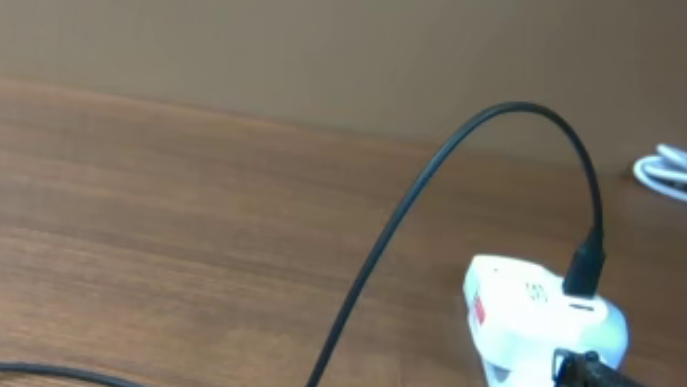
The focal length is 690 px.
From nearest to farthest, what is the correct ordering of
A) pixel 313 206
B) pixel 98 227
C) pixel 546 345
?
pixel 546 345 → pixel 98 227 → pixel 313 206

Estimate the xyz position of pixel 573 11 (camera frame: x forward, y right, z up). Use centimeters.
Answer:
(58.9, 18.5, 15.0)

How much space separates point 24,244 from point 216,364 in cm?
14.5

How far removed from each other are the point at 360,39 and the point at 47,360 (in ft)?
1.243

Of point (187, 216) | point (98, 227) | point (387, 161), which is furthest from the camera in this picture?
point (387, 161)

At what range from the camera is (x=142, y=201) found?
46.0cm

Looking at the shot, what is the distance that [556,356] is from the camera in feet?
1.149

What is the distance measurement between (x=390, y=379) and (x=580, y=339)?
93mm

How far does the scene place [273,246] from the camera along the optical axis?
45.0 centimetres

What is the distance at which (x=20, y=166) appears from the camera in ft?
1.527

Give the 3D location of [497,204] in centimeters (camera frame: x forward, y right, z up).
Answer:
(56.5, 11.6, -0.7)

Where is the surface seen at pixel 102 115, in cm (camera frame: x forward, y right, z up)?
(56.2, -20.7, 6.6)

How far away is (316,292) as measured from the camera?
0.418 metres

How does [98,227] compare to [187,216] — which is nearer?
[98,227]

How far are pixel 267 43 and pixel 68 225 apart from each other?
9.95 inches

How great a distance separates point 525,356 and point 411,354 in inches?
2.49

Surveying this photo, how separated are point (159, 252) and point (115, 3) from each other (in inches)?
10.38

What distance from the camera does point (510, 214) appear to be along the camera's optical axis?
0.555 m

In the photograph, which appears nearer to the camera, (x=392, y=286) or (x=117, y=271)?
(x=117, y=271)

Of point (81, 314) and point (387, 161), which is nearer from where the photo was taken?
point (81, 314)

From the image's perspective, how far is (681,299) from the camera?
502mm

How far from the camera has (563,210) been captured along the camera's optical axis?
0.581 m

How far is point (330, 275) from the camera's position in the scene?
436mm
